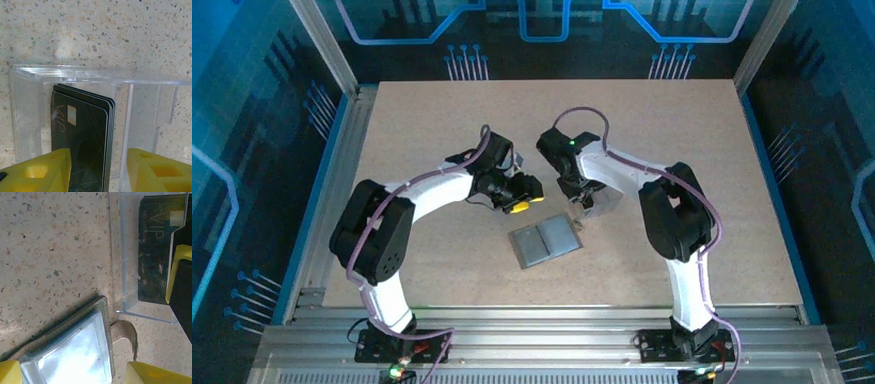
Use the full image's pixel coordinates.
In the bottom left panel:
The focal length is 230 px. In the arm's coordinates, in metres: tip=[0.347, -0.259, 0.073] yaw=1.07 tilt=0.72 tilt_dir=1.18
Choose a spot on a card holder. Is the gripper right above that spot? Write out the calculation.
Card holder: at (69, 365)
Going straight down, the gripper lands at: (4, 315)
Offset right in the picture ≈ 0.040 m
Offset up in the picture ≈ -0.052 m
Picture right, in the arm's axes = (cos(yaw), sin(yaw)) = (cos(1.07), sin(1.07)) = (0.480, 0.877)
Picture up, in the arm's axes = (-sin(yaw), cos(yaw)) = (-0.877, 0.480)
Move = offset right · picture right + offset up · picture up = 0.040 · (0.480, 0.877) + (-0.052) · (-0.877, 0.480) = (0.065, 0.010) m
New position = tip + move = (0.347, -0.259) + (0.065, 0.010) = (0.412, -0.249) m
Distance to move = √(0.065² + 0.010²) = 0.066 m
Lined up (within 0.02 m)? 0.066 ≥ 0.02, so no
